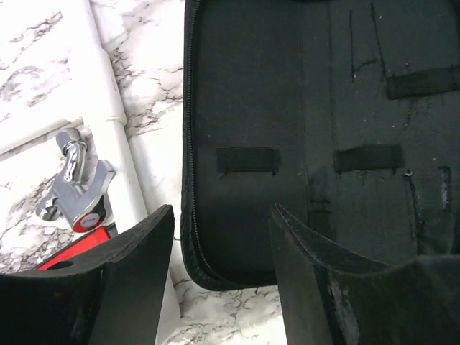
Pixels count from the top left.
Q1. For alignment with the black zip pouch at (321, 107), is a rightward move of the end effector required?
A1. Yes

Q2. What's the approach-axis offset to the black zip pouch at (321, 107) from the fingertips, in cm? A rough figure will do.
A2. 9 cm

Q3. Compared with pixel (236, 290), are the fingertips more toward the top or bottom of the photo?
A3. Top

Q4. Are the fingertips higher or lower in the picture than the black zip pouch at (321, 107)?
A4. Lower

